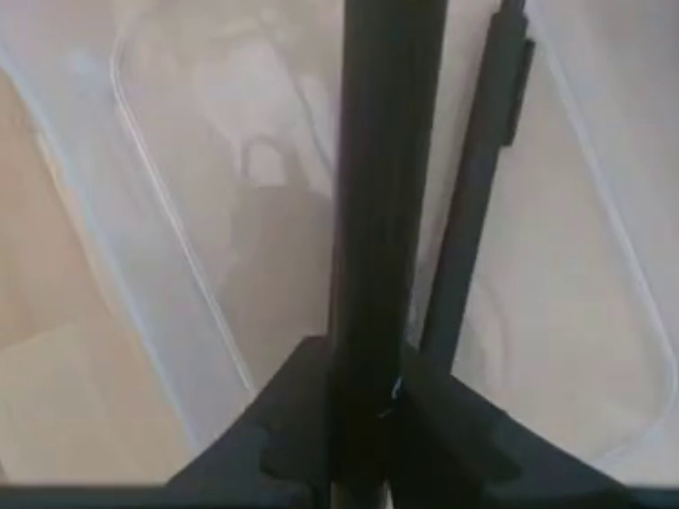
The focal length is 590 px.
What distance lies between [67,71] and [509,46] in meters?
0.127

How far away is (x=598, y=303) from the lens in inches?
7.29

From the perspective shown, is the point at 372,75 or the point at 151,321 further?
the point at 151,321

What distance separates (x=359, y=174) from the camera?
0.237 ft

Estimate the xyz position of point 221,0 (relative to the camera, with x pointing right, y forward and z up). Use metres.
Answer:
(-0.034, 0.170, 0.073)

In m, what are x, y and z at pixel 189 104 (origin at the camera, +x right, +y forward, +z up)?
(-0.044, 0.169, 0.044)

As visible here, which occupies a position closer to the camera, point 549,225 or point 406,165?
point 406,165

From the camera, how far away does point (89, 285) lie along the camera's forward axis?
166 millimetres

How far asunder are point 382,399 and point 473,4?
13.7 centimetres

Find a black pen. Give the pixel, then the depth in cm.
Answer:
[382, 154], 7.1 cm

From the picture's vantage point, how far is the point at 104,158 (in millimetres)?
167

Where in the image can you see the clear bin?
[169, 299]

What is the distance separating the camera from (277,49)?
17.2 cm

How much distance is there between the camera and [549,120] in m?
0.183

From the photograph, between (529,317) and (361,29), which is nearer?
(361,29)

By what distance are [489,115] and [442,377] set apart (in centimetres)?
10.6

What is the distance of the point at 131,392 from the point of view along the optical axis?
16.8cm

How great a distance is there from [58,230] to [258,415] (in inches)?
4.71

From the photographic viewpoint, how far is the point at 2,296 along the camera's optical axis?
163 millimetres
